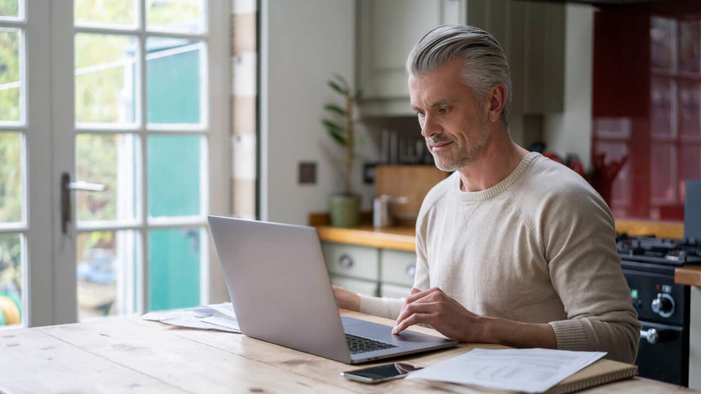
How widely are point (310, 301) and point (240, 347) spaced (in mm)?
211

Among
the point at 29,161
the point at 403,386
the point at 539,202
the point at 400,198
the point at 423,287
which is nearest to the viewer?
the point at 403,386

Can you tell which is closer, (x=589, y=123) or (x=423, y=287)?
(x=423, y=287)

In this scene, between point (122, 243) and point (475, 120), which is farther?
point (122, 243)

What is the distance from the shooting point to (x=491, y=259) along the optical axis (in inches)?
68.2

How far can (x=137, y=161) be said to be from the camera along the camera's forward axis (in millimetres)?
3279

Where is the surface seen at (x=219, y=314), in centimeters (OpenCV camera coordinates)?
(-30, 27, 177)

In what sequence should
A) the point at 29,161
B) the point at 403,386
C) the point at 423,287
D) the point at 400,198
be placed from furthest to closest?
the point at 400,198 > the point at 29,161 > the point at 423,287 > the point at 403,386

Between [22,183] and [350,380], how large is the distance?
7.38ft

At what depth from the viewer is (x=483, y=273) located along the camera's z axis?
1.74m

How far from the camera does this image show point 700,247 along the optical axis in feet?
8.70

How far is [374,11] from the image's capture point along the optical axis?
3707 mm

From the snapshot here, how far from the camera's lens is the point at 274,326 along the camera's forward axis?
1.47m

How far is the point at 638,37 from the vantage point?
3375 millimetres

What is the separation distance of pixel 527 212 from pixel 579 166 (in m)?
1.54

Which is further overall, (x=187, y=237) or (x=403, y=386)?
(x=187, y=237)

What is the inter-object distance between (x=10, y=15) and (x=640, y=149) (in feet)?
8.66

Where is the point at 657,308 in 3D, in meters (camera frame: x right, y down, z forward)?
(0.95, 0.35, 2.42)

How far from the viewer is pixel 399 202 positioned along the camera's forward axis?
3.62 meters

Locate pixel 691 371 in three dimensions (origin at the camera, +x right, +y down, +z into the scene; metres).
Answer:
(1.03, 0.53, 2.36)

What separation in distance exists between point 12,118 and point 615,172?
98.4 inches

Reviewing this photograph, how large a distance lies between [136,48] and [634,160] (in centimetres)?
219

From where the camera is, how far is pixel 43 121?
3.05 m
